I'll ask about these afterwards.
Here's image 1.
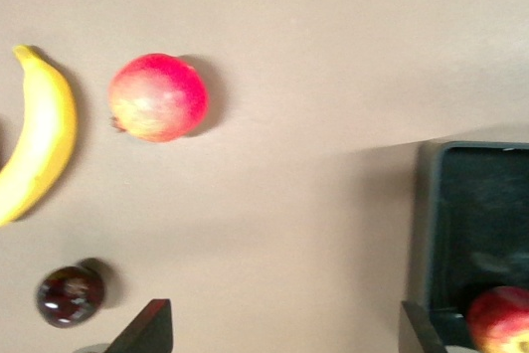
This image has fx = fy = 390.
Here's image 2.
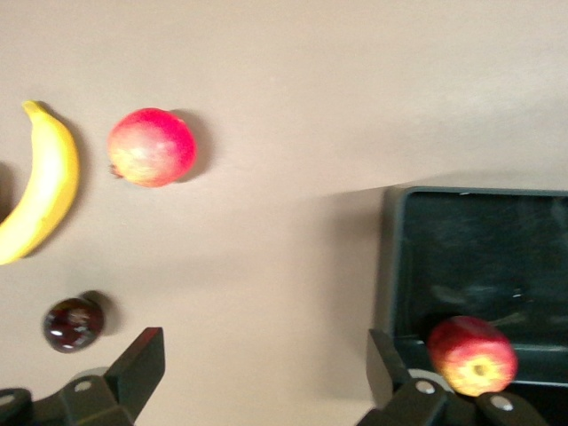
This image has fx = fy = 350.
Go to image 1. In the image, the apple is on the right.
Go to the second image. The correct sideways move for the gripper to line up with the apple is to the right.
